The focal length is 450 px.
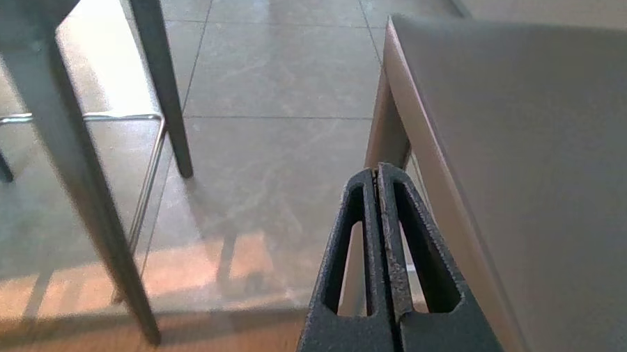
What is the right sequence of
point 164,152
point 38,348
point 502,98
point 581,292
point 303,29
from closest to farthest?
1. point 581,292
2. point 502,98
3. point 38,348
4. point 164,152
5. point 303,29

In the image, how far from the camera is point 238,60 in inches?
58.86

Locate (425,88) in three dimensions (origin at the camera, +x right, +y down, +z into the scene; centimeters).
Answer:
(8.2, -6.4, 32.7)

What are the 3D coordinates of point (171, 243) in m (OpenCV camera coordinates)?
(-0.288, 0.138, 0.929)

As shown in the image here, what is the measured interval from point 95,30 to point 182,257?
108.9cm

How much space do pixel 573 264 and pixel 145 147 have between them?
3.606ft

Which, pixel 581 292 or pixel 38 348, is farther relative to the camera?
pixel 38 348

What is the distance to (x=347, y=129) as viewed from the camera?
1.241m

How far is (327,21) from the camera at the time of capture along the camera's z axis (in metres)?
1.756

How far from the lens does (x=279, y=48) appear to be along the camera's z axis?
5.163 ft

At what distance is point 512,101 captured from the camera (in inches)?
12.43

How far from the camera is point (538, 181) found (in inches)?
9.95

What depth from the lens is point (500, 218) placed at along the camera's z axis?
0.233 meters

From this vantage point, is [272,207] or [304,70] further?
[304,70]

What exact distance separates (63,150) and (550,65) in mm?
481

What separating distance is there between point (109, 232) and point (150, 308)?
190mm

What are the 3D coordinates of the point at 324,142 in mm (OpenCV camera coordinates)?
(32, -86, 1194)

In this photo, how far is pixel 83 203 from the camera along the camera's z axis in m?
0.542

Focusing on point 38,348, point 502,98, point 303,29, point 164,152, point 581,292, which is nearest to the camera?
point 581,292

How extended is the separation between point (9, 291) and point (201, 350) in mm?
381

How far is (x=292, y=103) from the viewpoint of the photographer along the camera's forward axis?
1329mm

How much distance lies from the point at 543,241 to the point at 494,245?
26mm

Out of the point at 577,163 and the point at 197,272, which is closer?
the point at 577,163
